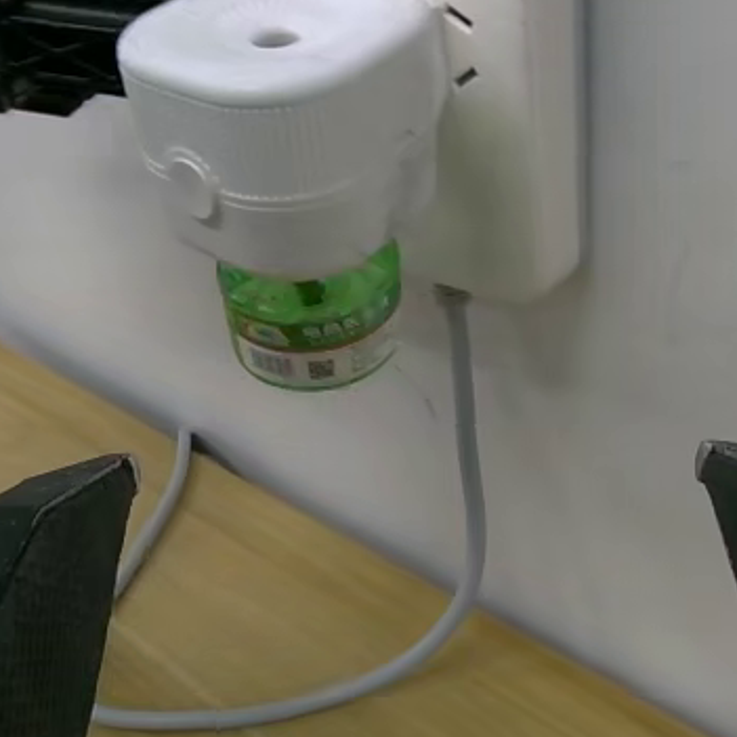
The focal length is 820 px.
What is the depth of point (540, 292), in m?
0.213
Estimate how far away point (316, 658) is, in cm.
37.3
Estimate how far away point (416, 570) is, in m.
0.414
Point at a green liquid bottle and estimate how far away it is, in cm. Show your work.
Position in the image: (305, 337)
Opposite edges: (232, 332), (394, 312)
Apparent size = √((394 − 232)² + (332 − 312)²) = 163 px
Physical size ≈ 3.7 cm
Depth = focal length × physical size / apparent size = 820 × 3.7 / 163 = 18.6 cm
